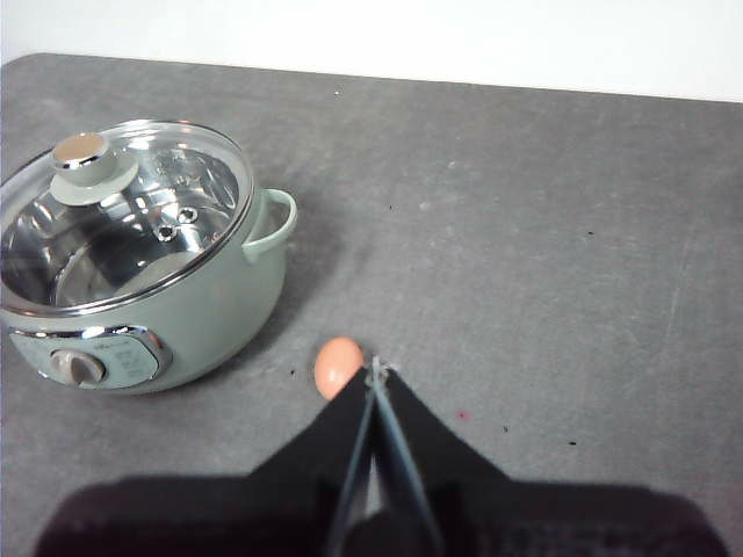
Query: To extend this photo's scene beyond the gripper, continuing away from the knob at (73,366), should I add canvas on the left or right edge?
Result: right
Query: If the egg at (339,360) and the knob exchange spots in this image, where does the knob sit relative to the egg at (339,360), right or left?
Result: right
